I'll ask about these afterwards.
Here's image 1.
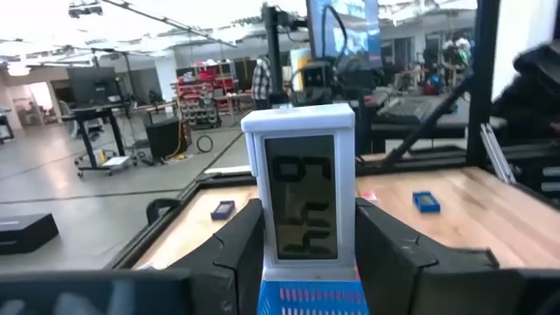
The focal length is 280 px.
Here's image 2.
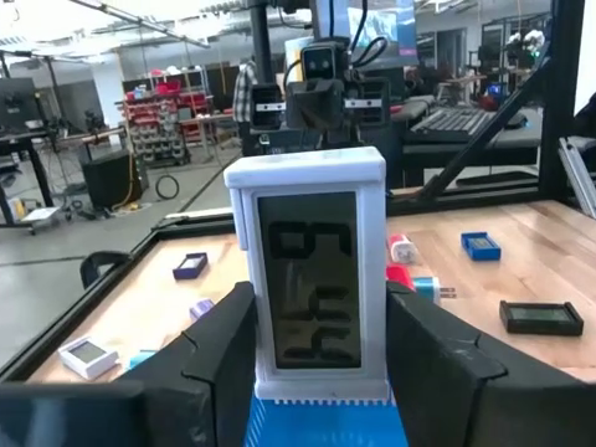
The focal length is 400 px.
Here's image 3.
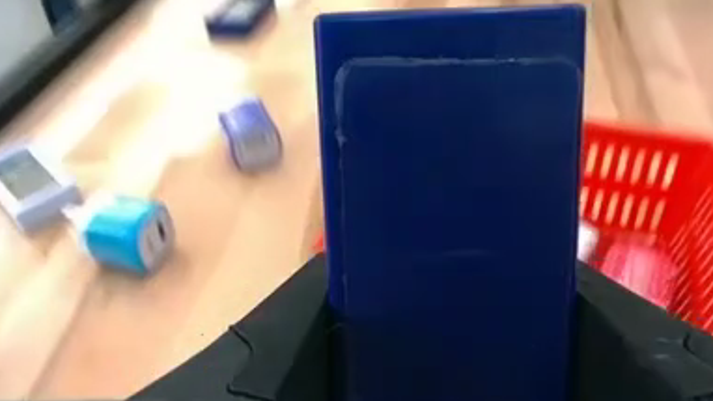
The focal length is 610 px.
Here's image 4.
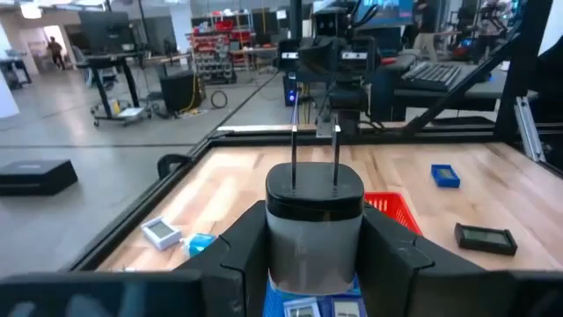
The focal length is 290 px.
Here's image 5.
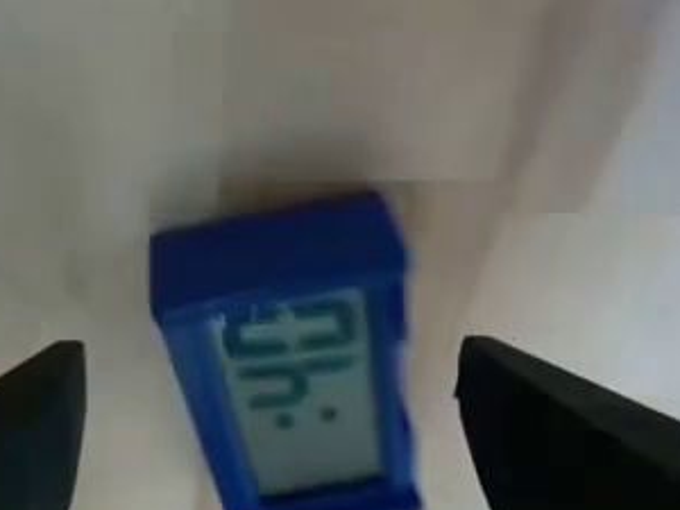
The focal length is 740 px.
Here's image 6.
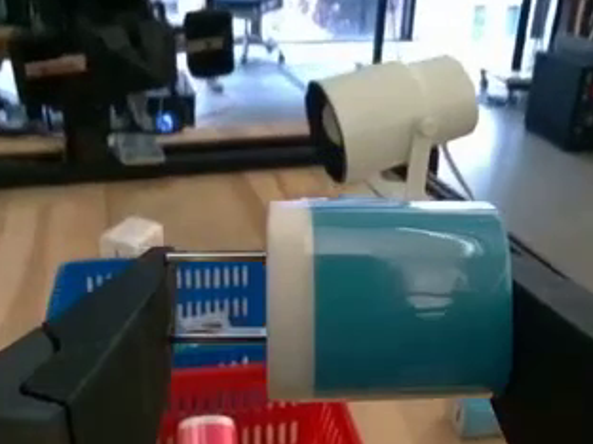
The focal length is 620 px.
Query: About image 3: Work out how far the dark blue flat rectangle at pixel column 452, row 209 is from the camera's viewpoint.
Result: The depth is 0.08 m.
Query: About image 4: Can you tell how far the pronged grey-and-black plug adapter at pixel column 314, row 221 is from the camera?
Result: It's roughly 0.08 m from the lens.
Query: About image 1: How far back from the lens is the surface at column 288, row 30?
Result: The surface at column 288, row 30 sits about 1.19 m away.
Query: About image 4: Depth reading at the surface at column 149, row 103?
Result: Maybe 4.45 m.
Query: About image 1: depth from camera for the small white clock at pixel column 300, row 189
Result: I'd estimate 0.10 m.
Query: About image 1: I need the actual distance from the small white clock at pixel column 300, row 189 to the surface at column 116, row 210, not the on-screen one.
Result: It's about 3.15 m.
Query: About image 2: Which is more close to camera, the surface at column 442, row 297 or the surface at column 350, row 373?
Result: The surface at column 350, row 373, I think.
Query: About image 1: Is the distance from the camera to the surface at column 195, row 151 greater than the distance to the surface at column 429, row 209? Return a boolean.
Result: True
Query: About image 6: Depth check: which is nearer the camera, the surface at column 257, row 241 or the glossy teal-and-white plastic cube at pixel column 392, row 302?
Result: I'd say the glossy teal-and-white plastic cube at pixel column 392, row 302.
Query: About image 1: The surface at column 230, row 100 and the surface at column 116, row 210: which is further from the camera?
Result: The surface at column 230, row 100 is the farther one.
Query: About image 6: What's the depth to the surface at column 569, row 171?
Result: The camera is 3.01 m from the surface at column 569, row 171.
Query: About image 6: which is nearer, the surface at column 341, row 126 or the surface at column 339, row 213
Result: The surface at column 339, row 213 is in front.
